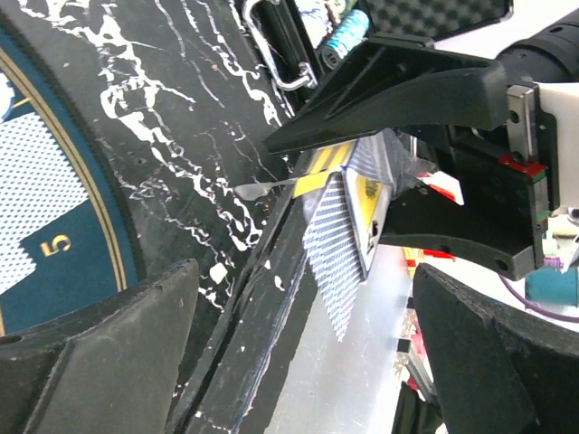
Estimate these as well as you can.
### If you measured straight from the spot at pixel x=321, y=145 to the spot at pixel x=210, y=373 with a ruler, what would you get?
About 28.5 centimetres.

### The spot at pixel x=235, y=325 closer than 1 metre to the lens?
Yep.

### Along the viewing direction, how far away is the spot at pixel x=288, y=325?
About 48.7 centimetres.

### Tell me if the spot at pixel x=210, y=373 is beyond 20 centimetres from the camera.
Yep.

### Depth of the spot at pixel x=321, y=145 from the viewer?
About 19.4 centimetres.

